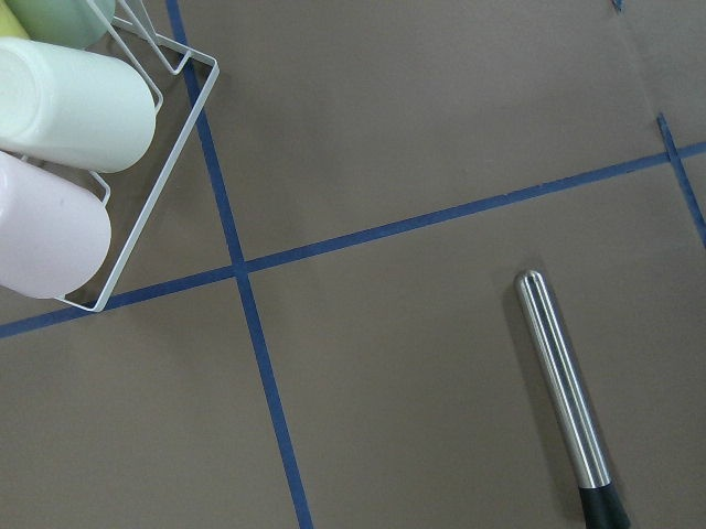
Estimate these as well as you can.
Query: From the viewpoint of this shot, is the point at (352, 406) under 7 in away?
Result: no
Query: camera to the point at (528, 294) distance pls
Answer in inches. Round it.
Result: 16 in
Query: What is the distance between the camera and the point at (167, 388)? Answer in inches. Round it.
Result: 16 in
